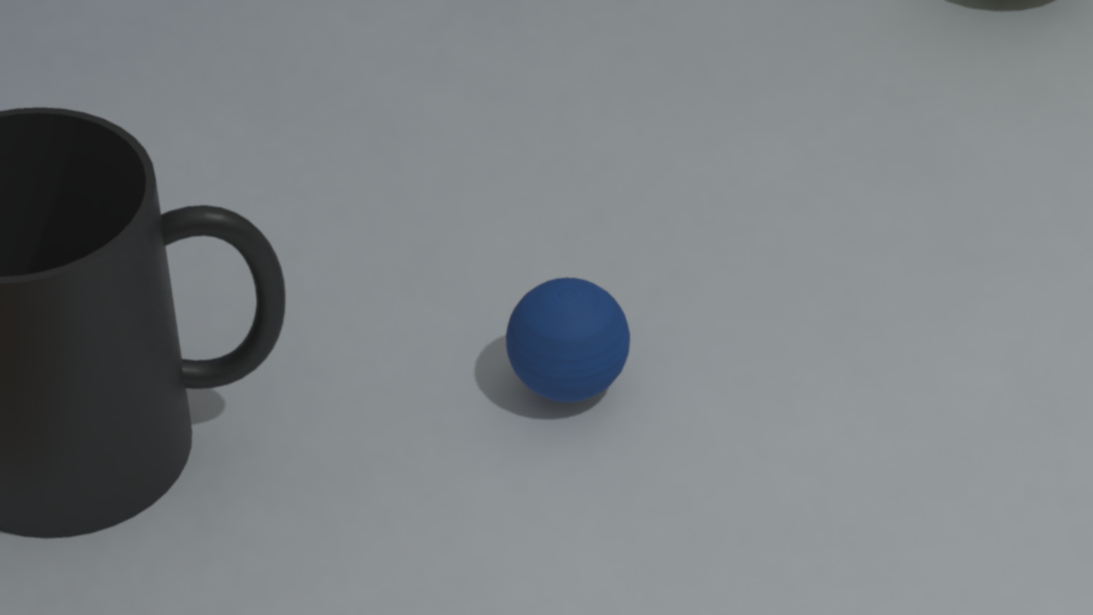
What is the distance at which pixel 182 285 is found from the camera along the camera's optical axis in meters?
0.94

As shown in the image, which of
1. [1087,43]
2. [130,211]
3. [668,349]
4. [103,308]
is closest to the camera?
[103,308]

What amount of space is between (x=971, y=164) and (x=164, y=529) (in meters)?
0.34

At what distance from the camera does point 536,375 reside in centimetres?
87.7

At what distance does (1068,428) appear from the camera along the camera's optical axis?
0.89 metres

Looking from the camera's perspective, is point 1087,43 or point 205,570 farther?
point 1087,43

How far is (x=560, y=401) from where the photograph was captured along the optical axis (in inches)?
35.07

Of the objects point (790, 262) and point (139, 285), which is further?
point (790, 262)

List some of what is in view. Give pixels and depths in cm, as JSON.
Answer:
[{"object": "ball", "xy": [568, 339], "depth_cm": 87.0}]

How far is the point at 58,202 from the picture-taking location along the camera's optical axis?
2.835 ft

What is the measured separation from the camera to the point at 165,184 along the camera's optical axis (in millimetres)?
988

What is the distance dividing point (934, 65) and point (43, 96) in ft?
1.17

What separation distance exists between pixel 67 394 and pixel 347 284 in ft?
0.52

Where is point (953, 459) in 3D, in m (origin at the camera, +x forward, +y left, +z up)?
(0.877, -0.138, -0.051)

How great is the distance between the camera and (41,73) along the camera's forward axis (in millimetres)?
1040

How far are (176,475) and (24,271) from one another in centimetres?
8.7

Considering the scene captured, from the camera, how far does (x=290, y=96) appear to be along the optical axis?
102.7 centimetres

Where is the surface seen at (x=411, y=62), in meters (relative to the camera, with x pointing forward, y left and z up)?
(1.043, 0.054, 0.098)
